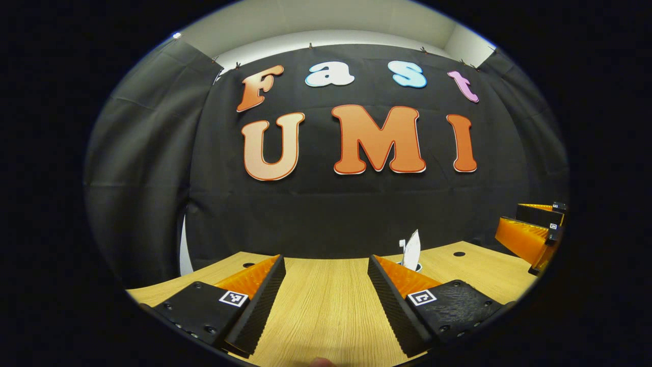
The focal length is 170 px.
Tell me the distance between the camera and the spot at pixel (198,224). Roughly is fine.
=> Roughly 71 cm.
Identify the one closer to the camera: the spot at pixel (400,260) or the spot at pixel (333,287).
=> The spot at pixel (333,287) is in front.
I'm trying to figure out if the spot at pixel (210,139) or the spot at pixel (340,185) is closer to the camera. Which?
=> The spot at pixel (340,185) is nearer the lens.
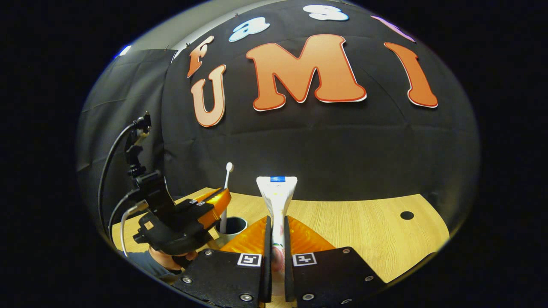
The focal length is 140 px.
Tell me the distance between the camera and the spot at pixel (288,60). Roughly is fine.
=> Roughly 32 cm.
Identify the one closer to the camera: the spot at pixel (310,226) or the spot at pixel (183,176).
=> The spot at pixel (310,226) is in front.
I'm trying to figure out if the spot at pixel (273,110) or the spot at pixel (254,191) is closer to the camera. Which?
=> The spot at pixel (273,110) is nearer the lens.
